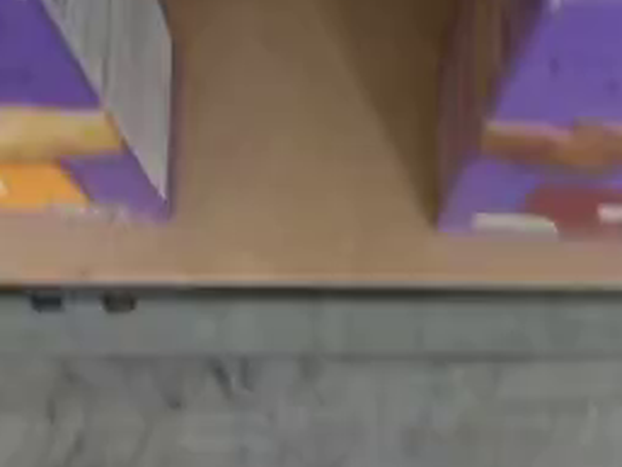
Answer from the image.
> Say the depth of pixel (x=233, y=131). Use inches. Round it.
15 in.
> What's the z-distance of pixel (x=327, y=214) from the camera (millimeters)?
389 mm.
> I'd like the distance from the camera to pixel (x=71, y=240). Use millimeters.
388 mm.
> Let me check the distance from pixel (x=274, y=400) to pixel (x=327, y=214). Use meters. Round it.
0.08 m.
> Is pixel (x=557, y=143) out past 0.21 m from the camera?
Yes.
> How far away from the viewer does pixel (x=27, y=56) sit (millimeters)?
225 mm.
